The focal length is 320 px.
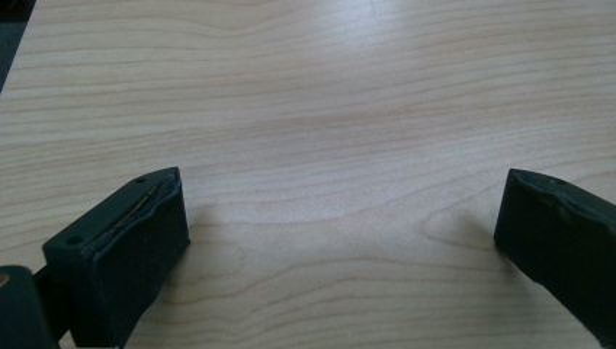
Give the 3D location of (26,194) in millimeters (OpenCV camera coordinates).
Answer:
(-115, 8, 128)

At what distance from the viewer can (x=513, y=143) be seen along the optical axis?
0.133 metres

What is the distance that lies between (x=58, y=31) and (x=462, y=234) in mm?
221

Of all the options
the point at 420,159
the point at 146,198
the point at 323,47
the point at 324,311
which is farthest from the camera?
the point at 323,47

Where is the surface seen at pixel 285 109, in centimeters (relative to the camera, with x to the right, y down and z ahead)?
(-0.9, -2.9, 14.2)

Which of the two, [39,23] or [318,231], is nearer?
[318,231]

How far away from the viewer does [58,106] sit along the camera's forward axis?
0.480 feet

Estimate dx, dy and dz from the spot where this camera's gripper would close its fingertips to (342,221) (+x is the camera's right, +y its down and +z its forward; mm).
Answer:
(3, 12, 8)

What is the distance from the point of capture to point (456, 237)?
11.7cm

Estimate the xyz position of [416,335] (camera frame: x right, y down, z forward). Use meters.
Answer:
(0.036, 0.054, 0.104)

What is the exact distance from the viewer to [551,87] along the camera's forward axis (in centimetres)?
14.5

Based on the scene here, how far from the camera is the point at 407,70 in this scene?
0.150 m

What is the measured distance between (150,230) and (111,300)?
18 mm

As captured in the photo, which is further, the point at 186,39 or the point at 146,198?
the point at 186,39

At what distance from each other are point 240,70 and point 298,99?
34 mm

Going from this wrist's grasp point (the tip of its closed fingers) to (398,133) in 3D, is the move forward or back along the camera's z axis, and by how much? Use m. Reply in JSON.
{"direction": "forward", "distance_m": 0.024}

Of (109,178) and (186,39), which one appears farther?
(186,39)

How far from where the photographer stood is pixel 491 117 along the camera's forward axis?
0.455 ft

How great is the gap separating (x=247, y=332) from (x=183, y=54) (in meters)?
0.132

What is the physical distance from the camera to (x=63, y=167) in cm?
13.3

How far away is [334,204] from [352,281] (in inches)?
1.15

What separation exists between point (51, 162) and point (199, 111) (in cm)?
6.6

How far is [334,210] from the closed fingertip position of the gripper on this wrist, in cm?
1.3

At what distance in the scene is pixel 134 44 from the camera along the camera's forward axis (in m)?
0.162

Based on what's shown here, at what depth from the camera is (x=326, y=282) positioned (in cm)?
11.1

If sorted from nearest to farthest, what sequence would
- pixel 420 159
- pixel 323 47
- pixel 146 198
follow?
1. pixel 146 198
2. pixel 420 159
3. pixel 323 47

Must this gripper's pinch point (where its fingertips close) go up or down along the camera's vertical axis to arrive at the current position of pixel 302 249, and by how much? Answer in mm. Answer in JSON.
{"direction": "down", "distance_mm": 21}
